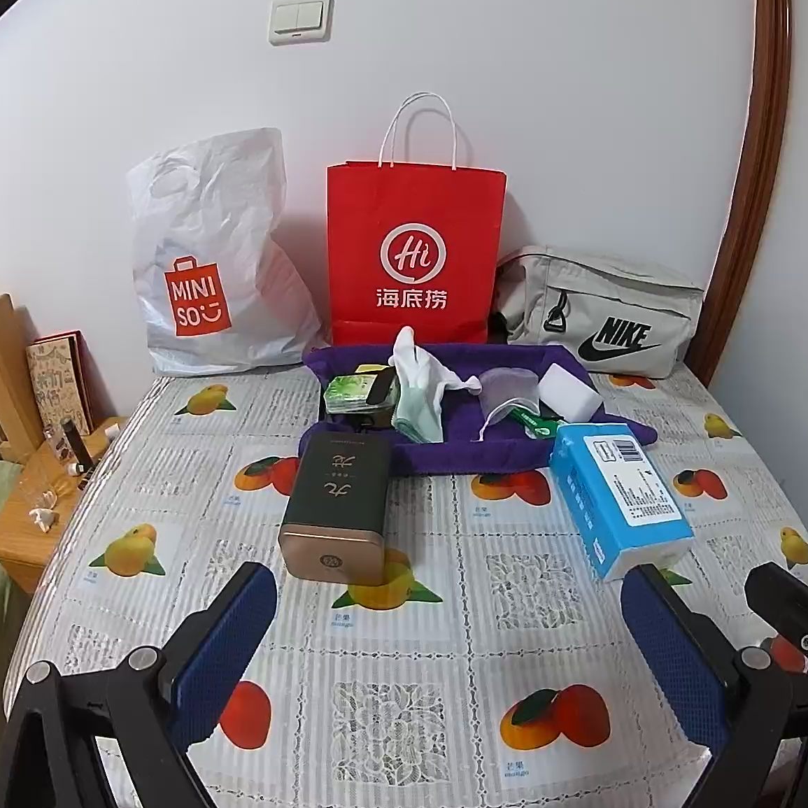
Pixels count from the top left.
Can you see the dark tin? True or false?

true

Locate the white sock and estimate the distance from the camera (meters).

(417, 362), 0.48 meters

pale green cloth visible? True or false?

true

